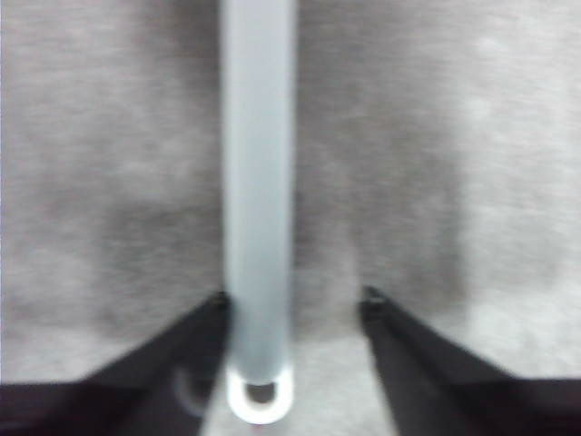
please estimate depth for point (406, 350)
3.7 in
So how far is point (345, 173) from the brush near (258, 182)?
1.3 in
I want to know how far the brush near (258, 182) is from the camera.
4.4 in
What is the depth value of point (453, 68)?
5.4 in
